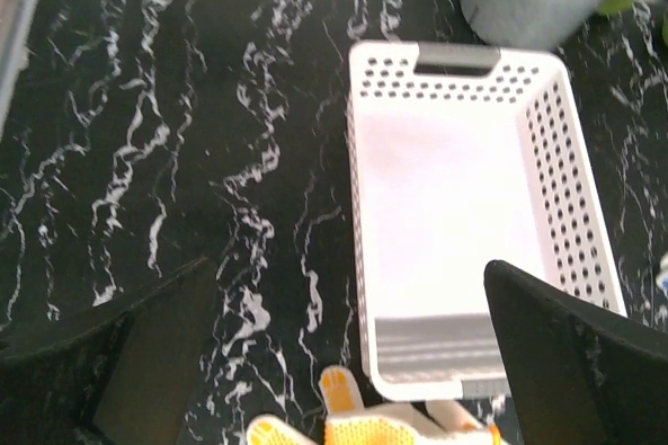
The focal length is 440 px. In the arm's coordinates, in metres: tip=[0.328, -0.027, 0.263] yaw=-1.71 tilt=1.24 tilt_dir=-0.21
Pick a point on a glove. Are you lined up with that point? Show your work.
Glove: at (386, 442)
Going straight down, the gripper lands at: (300, 338)
Error right in the image ~ 0.059 m
Error up in the image ~ -0.076 m
Image right, in the arm's axes = (cos(yaw), sin(yaw)) = (cos(-1.71), sin(-1.71)) = (-0.139, -0.990)
Image up, in the arm's axes = (-sin(yaw), cos(yaw)) = (0.990, -0.139)
Move = error right * image right + error up * image up = 0.059 * (-0.139, -0.990) + (-0.076) * (0.990, -0.139) = (-0.083, -0.048) m
Target = tip + move = (0.328, -0.027) + (-0.083, -0.048) = (0.245, -0.075) m
Length of the move = sqrt((-0.083)**2 + (-0.048)**2) = 0.096 m
Lined up (within 0.02 m)? 0.096 >= 0.02, so no
